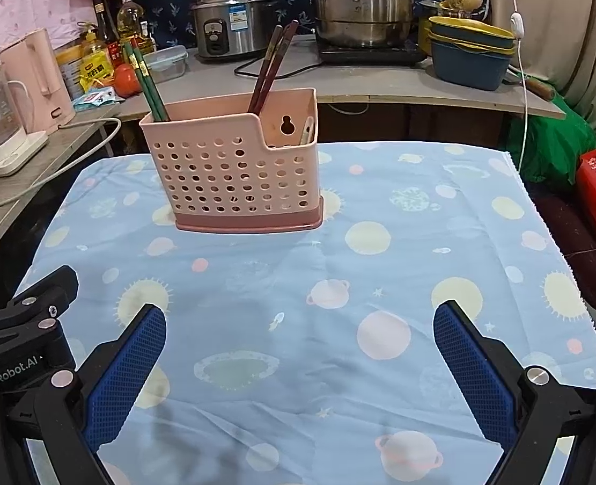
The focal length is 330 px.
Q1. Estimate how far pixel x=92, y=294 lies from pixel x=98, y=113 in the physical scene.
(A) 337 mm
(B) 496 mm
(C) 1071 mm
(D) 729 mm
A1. (B) 496 mm

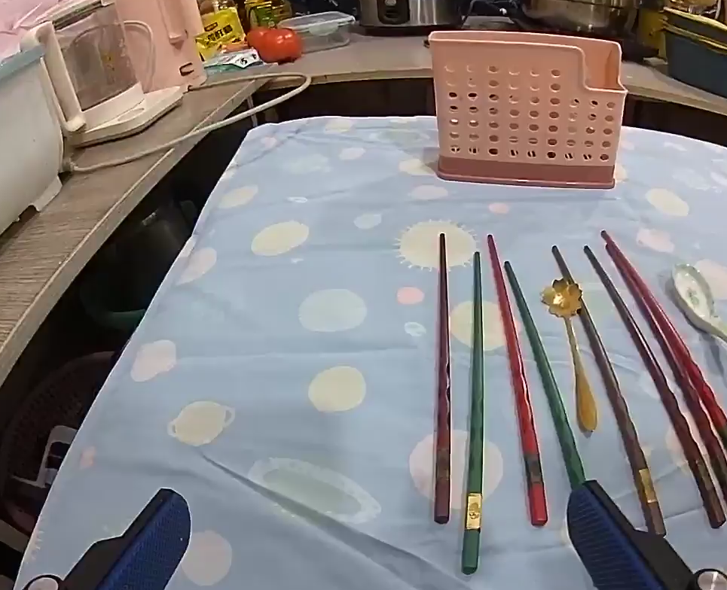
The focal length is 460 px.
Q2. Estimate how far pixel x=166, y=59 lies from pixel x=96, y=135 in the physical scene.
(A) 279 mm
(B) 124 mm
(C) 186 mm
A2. (C) 186 mm

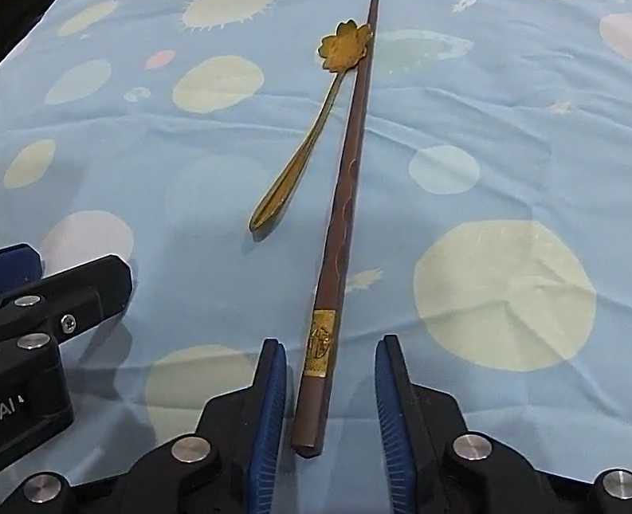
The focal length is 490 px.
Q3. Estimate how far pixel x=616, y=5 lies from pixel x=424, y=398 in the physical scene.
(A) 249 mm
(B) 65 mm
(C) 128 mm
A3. (A) 249 mm

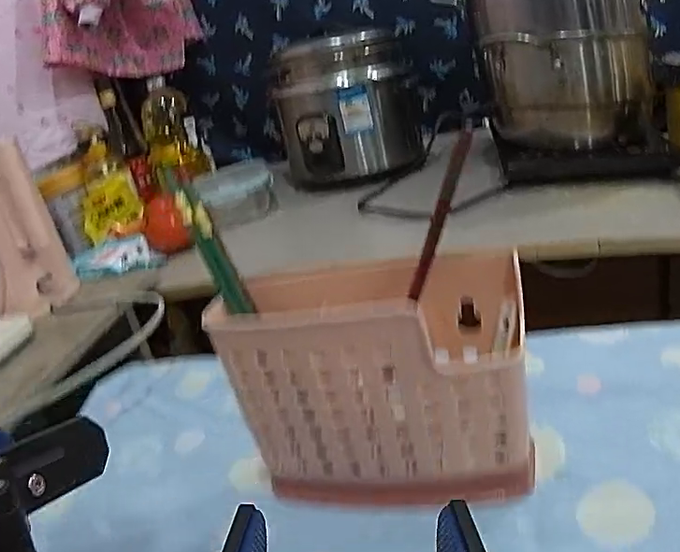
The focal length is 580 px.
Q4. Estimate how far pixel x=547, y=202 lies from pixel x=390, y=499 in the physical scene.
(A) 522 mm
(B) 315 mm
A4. (A) 522 mm

